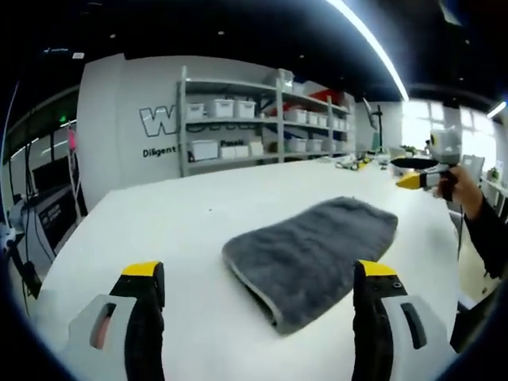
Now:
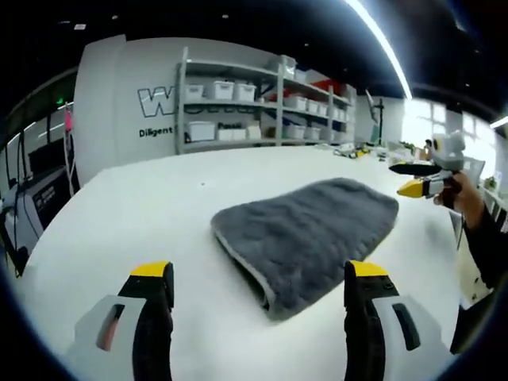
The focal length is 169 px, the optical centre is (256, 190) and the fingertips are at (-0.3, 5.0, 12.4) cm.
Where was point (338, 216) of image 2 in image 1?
[338, 237]
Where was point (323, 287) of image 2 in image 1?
[324, 305]
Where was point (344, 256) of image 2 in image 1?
[342, 276]
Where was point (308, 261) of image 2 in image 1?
[310, 283]
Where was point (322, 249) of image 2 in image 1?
[323, 271]
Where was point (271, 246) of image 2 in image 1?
[277, 271]
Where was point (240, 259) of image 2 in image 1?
[250, 284]
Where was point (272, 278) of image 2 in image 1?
[278, 299]
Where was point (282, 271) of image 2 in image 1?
[288, 293]
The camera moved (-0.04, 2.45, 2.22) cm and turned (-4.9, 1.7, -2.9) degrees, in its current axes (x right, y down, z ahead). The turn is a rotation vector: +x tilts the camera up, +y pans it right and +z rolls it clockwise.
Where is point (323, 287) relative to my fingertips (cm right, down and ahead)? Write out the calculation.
Same point in image 1: (324, 305)
Lens distortion: too large to triangulate
Depth: about 14.1 cm
Right of the camera: about 6.8 cm
Down from the camera: about 9.9 cm
Offset = (right, down, depth) - fingertips = (6.8, 9.9, 14.1) - (-0.3, 5.0, 12.4) = (7.1, 4.9, 1.7) cm
Between the fingers? no
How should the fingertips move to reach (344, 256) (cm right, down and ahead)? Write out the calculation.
Same point in image 1: (342, 276)
Lens distortion: too large to triangulate
Depth: about 16.7 cm
Right of the camera: about 10.2 cm
Down from the camera: about 7.8 cm
Offset = (right, down, depth) - fingertips = (10.2, 7.8, 16.7) - (-0.3, 5.0, 12.4) = (10.5, 2.8, 4.3) cm
Between the fingers? no
